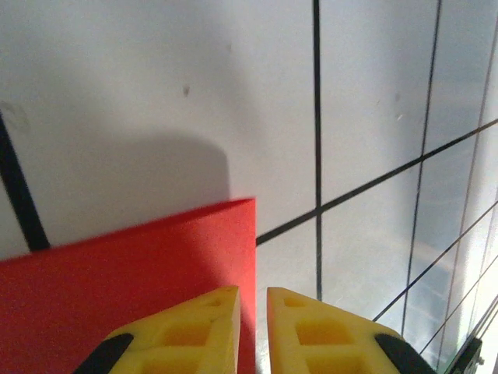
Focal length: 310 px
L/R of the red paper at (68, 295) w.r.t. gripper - left
